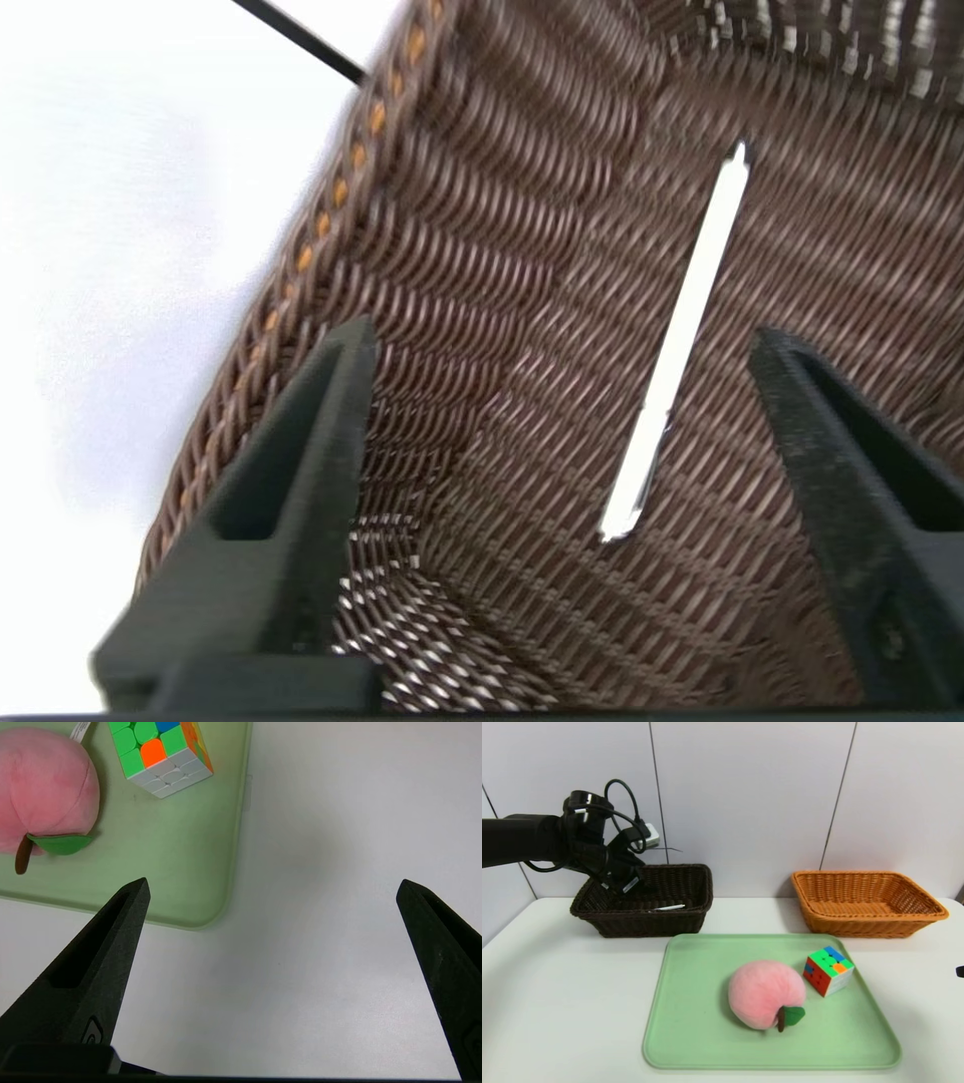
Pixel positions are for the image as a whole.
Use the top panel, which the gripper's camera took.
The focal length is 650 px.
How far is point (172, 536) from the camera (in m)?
0.190
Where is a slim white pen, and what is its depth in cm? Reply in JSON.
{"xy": [676, 340], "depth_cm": 21.9}
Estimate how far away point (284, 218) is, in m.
0.178
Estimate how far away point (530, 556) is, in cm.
24.5
